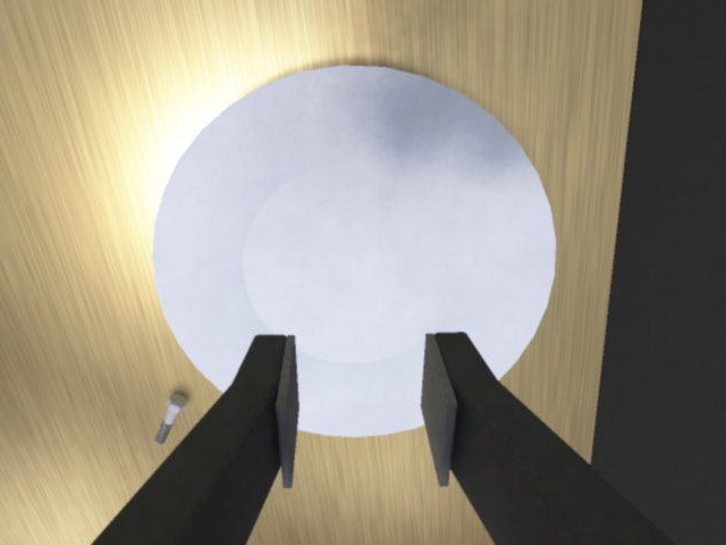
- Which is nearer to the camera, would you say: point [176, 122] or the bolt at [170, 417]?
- point [176, 122]
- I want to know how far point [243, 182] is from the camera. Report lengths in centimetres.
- approximately 20.9cm
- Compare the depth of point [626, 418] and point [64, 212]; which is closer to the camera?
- point [64, 212]
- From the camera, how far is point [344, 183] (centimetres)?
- approximately 21.6cm
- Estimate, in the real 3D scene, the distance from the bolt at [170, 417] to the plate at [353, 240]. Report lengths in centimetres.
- approximately 14.0cm
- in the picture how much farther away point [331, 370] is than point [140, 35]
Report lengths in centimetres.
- approximately 5.9cm
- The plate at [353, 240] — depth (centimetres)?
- approximately 22.7cm
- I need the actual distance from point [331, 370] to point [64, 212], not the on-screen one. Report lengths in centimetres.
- approximately 14.9cm
